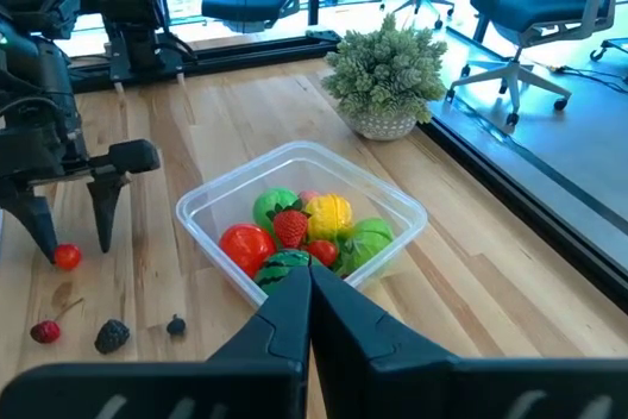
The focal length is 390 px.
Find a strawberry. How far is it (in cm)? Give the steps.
Location: (288, 218)
Opposite edges: (284, 208), (300, 244)
Apparent size = sqrt((300 - 284)^2 + (244 - 208)^2) = 39 px
Real size ≈ 3.7 cm
Depth = focal length * real size / apparent size = 390 * 3.7 / 39 = 37.0 cm
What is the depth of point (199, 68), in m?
0.711
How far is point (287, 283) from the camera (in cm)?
9.1
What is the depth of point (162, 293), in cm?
36.0
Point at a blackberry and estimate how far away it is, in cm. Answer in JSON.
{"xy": [111, 339], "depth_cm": 31.4}
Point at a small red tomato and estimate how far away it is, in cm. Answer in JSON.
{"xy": [246, 243], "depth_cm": 33.7}
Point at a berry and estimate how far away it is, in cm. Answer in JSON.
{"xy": [45, 332], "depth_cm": 31.6}
